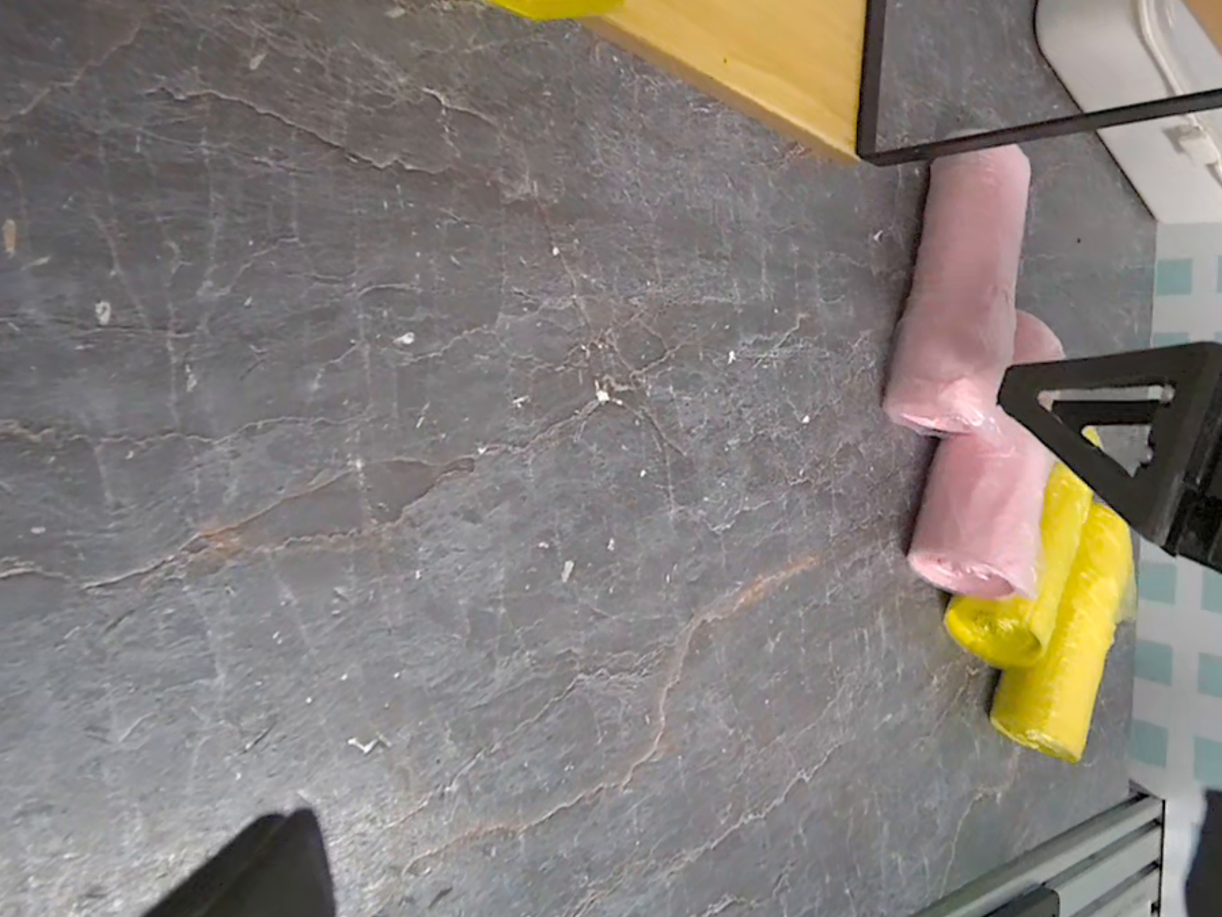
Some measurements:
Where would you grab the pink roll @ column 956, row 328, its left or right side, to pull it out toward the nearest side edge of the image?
Right
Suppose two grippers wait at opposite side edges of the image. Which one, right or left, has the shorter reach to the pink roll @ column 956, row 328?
Right
